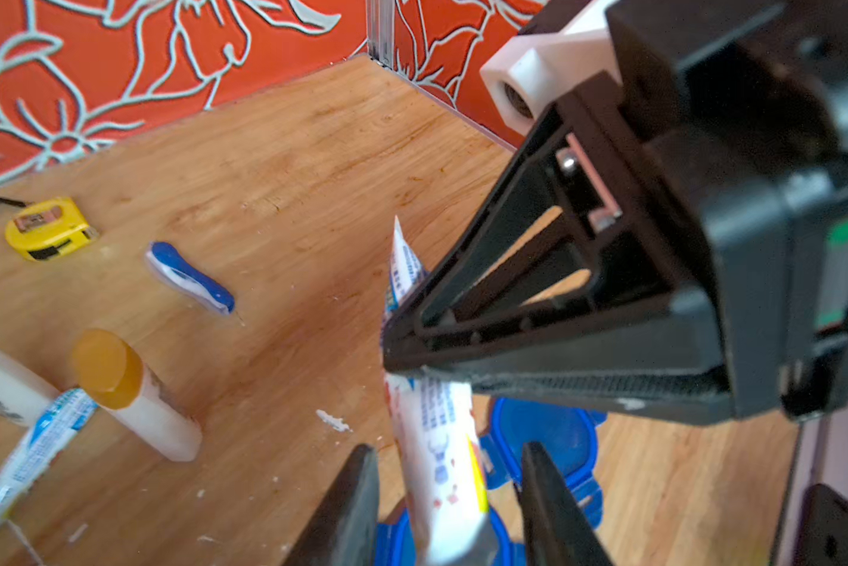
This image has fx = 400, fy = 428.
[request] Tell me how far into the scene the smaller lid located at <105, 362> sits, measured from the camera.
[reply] Approximately 20.4 centimeters.
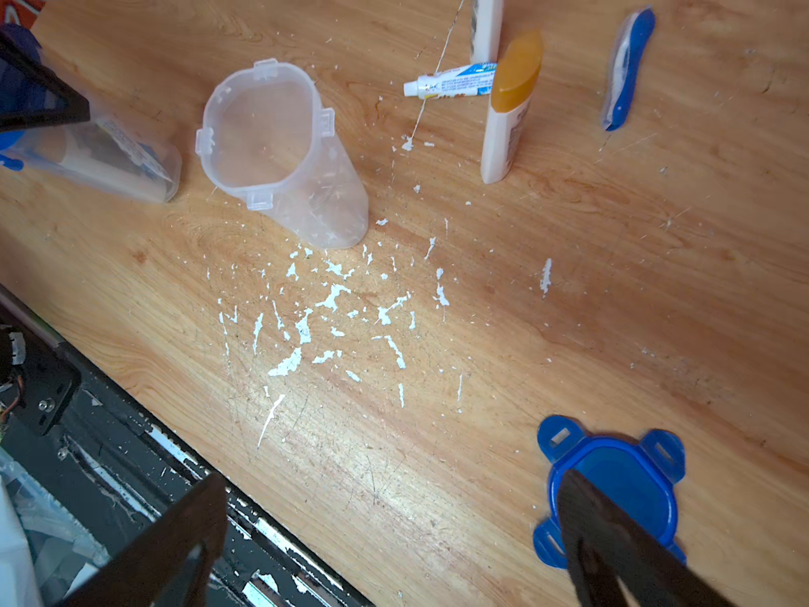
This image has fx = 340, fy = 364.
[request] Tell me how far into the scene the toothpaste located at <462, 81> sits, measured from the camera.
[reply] Approximately 31.6 centimeters.
